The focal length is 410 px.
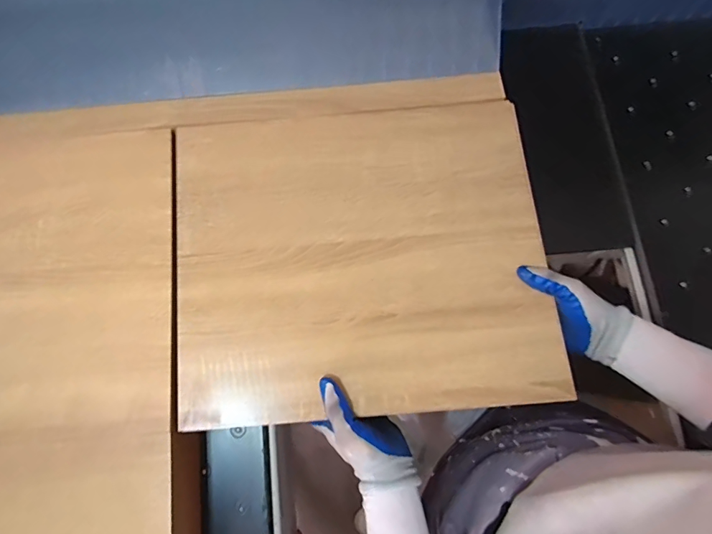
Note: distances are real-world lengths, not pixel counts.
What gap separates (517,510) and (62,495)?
1.554 feet

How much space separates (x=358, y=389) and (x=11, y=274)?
44.8cm

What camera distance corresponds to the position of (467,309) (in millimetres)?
505

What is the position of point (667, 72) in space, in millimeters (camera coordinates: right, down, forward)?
(511, -323, 738)

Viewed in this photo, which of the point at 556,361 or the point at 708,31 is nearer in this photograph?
the point at 556,361

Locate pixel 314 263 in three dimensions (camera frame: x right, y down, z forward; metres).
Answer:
(-0.053, -0.004, 0.503)

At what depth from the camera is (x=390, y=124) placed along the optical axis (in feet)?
1.790

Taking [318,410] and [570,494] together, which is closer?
[570,494]

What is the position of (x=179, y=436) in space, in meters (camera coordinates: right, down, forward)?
(-0.201, 0.192, 0.446)

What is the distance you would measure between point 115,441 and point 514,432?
49.1 centimetres

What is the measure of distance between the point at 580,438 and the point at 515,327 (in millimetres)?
142

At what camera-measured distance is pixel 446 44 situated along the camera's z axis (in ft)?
1.850

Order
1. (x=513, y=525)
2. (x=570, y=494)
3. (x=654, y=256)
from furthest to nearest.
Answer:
(x=654, y=256), (x=513, y=525), (x=570, y=494)

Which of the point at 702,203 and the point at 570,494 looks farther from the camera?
the point at 702,203

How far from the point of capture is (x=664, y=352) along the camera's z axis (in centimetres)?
47.8

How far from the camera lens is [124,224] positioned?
0.492m

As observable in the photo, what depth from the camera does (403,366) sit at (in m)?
0.482

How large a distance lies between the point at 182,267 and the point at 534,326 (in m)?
0.426

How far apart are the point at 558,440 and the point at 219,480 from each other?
1.394ft

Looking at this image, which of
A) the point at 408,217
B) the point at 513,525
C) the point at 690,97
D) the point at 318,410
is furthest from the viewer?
the point at 690,97

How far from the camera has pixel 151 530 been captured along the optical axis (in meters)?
0.416

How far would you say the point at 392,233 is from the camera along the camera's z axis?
51.5 centimetres

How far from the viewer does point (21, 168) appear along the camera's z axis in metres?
0.489
